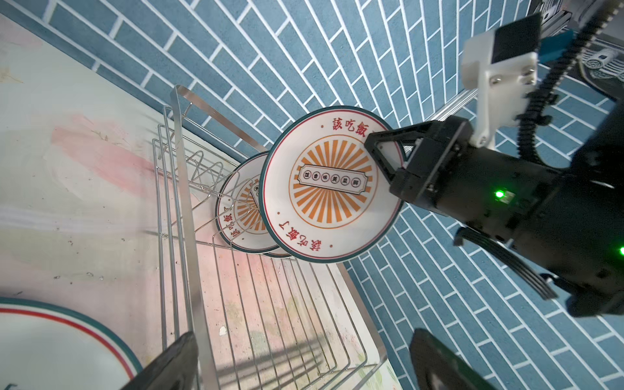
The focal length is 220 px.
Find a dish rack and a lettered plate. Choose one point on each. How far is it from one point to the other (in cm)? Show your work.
Dish rack: at (276, 316), depth ≈ 36.3 cm
Lettered plate: at (330, 207), depth ≈ 26.2 cm
Difference across the image ≈ 18.1 cm
Depth difference = 36.3 - 26.2 = 10.1 cm
Total distance = sqrt(difference across the image^2 + depth difference^2) = sqrt(18.1^2 + 10.1^2) = 20.7 cm
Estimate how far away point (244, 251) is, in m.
0.332
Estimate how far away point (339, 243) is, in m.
0.245
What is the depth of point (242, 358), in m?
0.278
